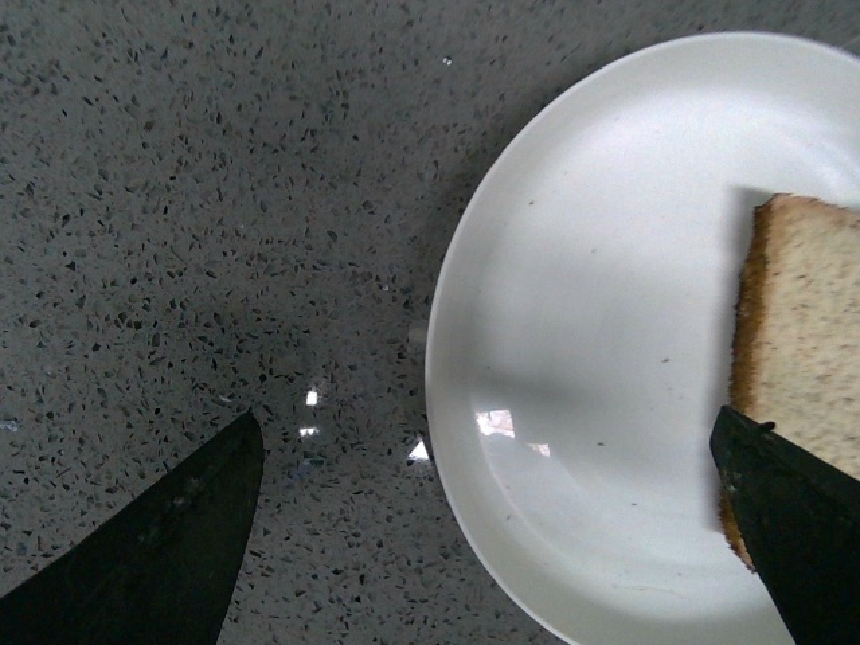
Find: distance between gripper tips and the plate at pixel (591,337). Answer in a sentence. Measured from the fingertips, the plate at pixel (591,337) is 72 mm away.
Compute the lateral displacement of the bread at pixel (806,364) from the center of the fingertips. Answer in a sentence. The left-right offset of the bread at pixel (806,364) with respect to the end effector is 99 mm right.
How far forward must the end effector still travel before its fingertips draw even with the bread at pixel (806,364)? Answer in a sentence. The approach-axis offset between the TCP and the bread at pixel (806,364) is 50 mm.
